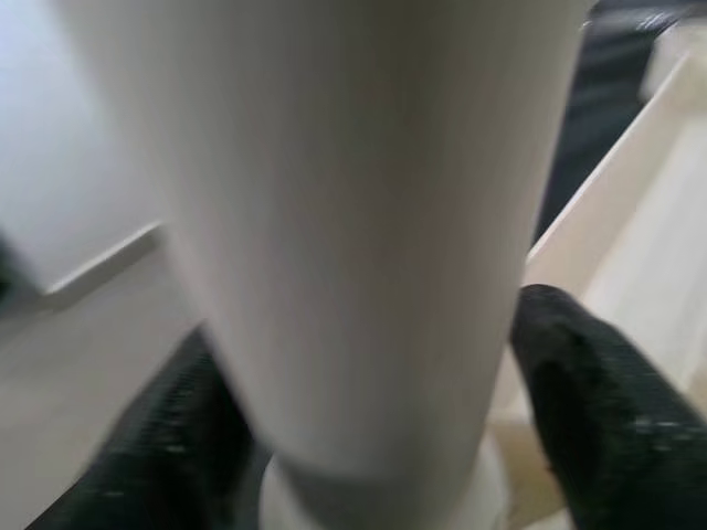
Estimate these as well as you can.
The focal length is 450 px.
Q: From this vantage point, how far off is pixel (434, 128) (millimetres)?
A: Looks like 40mm.
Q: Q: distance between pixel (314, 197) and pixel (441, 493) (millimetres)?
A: approx 52mm
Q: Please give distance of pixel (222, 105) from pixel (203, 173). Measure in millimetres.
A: roughly 8mm
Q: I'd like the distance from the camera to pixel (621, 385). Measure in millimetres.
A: That's 62mm.
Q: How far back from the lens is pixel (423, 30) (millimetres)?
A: Close to 35mm.
